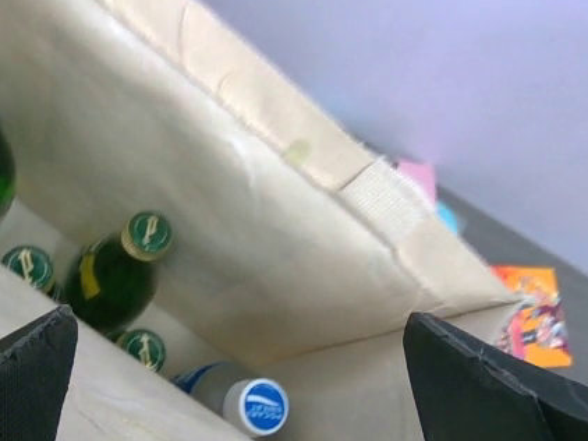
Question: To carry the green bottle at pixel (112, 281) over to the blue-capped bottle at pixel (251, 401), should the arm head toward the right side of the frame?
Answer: yes

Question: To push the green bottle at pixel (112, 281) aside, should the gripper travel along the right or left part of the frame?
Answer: left

